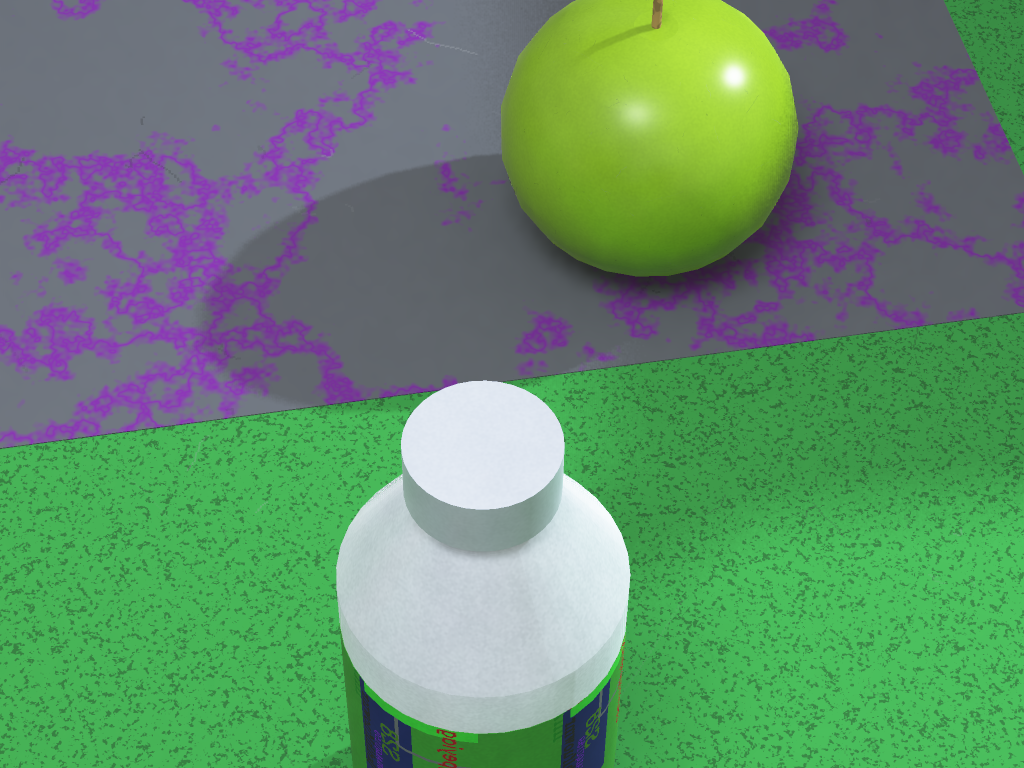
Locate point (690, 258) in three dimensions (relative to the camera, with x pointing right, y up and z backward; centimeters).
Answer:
(4.7, 3.3, -58.2)

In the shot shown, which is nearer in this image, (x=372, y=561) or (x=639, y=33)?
(x=372, y=561)

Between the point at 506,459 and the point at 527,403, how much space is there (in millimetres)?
14

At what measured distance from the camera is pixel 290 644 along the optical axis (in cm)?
53.5

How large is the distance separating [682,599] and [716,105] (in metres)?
0.125

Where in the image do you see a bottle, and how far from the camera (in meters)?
[483,597], 0.411 meters

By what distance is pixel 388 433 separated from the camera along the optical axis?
576 millimetres

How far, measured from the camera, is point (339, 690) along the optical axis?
527 mm

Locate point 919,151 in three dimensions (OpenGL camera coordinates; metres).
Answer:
(0.119, 0.068, -0.644)

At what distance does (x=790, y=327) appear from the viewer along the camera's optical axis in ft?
1.970

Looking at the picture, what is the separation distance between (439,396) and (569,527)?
35mm

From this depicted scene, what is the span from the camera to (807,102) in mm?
657

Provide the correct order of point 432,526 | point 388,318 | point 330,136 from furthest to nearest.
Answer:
point 330,136 → point 388,318 → point 432,526

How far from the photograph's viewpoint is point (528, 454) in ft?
1.323

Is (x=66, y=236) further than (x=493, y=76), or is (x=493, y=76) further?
(x=493, y=76)

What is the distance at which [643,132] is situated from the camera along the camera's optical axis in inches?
21.94

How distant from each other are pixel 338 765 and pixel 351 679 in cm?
7.5

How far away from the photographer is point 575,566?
41.9cm
